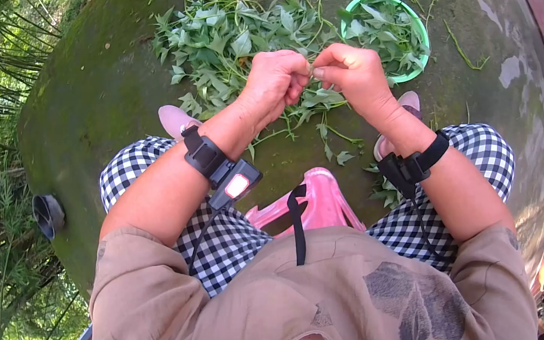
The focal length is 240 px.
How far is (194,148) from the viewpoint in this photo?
0.839 ft

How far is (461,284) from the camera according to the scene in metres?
0.166

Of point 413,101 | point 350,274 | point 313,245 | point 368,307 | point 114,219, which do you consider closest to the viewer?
point 368,307

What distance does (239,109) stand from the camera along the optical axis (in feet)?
0.879

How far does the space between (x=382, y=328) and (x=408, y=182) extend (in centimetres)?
20.5

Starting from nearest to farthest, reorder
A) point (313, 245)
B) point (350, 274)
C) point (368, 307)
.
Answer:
point (368, 307) < point (350, 274) < point (313, 245)

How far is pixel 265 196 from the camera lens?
0.796m

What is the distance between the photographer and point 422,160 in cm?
24.3

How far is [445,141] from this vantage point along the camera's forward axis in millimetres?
236

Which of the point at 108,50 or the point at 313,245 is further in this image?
the point at 108,50

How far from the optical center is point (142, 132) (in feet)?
2.596

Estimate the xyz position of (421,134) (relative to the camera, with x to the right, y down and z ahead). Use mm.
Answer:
(181, -45, 240)

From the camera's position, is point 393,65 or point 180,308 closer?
point 180,308

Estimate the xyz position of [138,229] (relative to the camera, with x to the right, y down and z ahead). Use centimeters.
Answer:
(-15.1, 6.6, 22.8)

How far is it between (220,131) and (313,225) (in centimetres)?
34.5

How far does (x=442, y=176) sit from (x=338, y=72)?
0.183m

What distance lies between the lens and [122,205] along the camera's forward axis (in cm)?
23.2

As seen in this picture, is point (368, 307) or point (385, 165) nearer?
point (368, 307)

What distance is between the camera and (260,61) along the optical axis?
0.275m

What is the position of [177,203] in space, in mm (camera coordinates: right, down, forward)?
(-107, 38, 250)

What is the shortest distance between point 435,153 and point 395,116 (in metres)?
0.067

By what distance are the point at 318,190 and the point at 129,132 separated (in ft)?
2.435

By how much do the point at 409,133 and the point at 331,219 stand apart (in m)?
0.319
